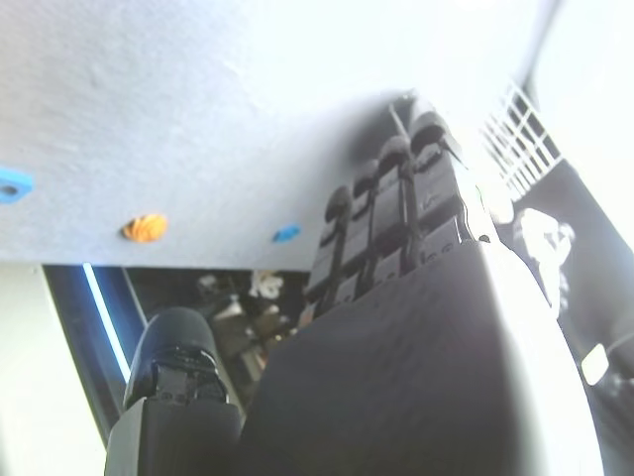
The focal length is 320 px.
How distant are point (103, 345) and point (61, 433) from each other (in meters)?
0.14

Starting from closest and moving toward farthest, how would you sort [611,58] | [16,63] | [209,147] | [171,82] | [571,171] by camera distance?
[16,63] < [171,82] < [209,147] < [611,58] < [571,171]

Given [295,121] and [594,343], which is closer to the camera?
[295,121]

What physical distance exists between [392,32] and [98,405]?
641 mm

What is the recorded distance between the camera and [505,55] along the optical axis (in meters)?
0.44

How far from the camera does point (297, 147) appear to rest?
371mm

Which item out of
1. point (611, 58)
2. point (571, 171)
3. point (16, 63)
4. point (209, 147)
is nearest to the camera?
point (16, 63)

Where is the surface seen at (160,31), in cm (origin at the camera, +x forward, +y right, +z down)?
(19.0, -10.5, -13.1)

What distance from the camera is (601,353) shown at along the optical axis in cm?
58.4

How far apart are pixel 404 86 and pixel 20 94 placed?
341 mm

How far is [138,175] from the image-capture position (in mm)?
286

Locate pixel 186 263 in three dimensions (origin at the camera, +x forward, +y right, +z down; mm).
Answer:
(502, -234, 15)

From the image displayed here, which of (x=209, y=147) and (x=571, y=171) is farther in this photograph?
(x=571, y=171)

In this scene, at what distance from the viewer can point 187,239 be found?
436 millimetres

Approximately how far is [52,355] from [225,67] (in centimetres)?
52.9

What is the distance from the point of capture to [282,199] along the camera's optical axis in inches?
18.65

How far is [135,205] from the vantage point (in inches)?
12.60

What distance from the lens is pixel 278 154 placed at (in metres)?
0.37

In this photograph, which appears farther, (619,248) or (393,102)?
(619,248)

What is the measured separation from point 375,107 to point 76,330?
57.9cm

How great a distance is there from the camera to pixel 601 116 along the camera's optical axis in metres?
0.45

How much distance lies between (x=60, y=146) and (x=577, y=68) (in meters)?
0.59

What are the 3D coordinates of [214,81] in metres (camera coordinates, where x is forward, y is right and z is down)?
(0.241, -0.092, -0.127)
